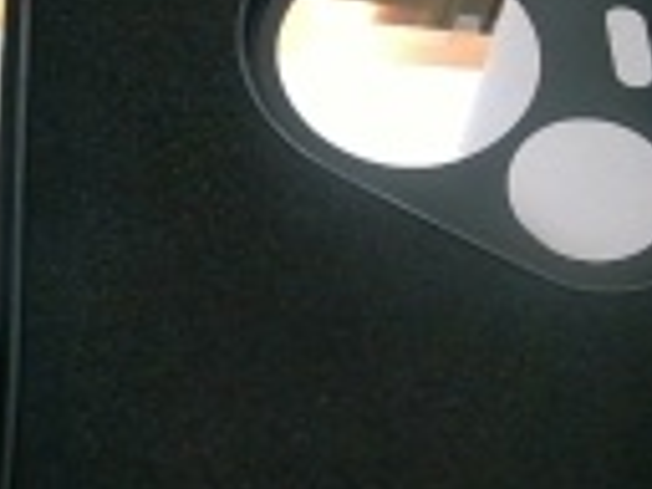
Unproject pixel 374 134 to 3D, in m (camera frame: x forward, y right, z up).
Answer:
(0.414, 0.018, 0.040)

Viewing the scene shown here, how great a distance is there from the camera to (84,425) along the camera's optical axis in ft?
0.29

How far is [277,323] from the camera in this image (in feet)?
0.31

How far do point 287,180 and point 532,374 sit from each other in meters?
0.03

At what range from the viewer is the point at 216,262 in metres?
0.10

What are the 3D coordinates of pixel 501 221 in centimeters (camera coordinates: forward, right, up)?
(10.0, 1.6, 0.2)

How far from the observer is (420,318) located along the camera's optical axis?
94 mm

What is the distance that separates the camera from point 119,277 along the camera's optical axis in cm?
9.4

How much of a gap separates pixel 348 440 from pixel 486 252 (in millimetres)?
22

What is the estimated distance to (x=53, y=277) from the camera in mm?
93

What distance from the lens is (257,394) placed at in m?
0.09

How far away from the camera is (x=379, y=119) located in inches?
16.90

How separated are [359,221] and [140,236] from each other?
0.064ft

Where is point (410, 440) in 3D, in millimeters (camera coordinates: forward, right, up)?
(88, 7, -16)

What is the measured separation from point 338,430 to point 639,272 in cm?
2.9

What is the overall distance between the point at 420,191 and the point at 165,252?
0.94 inches

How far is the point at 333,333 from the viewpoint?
9.3cm

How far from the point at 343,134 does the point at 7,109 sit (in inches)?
12.14
